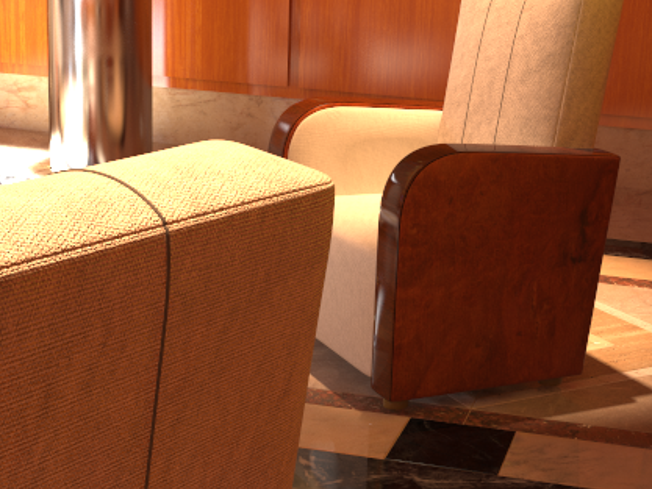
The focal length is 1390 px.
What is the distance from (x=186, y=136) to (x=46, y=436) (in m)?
5.21

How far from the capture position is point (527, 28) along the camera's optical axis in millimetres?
3241

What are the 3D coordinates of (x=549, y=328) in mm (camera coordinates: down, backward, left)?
(195, -3177, -517)

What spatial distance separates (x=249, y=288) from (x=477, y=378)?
2.22 meters

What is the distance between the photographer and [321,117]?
349 centimetres

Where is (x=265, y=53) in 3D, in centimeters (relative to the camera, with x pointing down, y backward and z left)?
(-79, -577, 25)

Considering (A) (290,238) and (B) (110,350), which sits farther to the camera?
(A) (290,238)

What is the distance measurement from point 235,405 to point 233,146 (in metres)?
0.19

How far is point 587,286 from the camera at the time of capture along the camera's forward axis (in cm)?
319

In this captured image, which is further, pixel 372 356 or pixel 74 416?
pixel 372 356

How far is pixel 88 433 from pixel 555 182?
7.63ft

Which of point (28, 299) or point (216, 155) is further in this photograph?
point (216, 155)

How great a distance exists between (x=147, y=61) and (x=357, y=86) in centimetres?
88

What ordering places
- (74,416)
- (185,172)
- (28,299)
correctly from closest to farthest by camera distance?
(28,299)
(74,416)
(185,172)

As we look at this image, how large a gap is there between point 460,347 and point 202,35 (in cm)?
306

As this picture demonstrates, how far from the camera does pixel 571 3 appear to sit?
10.3ft

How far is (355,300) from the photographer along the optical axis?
3.15m

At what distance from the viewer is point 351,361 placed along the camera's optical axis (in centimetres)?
322

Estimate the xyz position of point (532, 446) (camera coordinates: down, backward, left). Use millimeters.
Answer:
(432, -2934, -441)

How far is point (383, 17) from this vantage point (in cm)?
559

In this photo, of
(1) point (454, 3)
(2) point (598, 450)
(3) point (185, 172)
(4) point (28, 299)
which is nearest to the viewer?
(4) point (28, 299)

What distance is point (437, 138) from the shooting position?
11.9 ft

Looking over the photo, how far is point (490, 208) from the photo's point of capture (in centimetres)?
302
